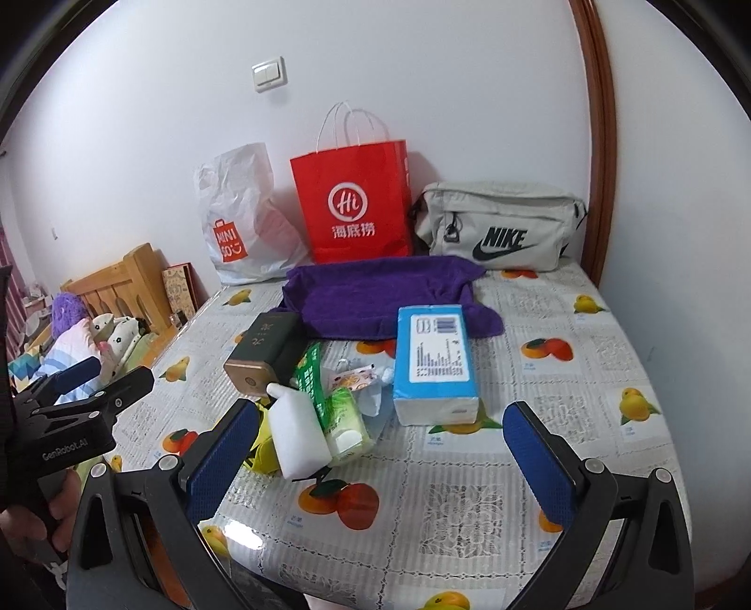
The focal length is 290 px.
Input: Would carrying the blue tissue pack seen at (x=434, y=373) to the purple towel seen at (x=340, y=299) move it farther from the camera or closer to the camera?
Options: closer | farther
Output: farther
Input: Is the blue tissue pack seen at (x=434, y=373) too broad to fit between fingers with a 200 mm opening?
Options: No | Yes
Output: No
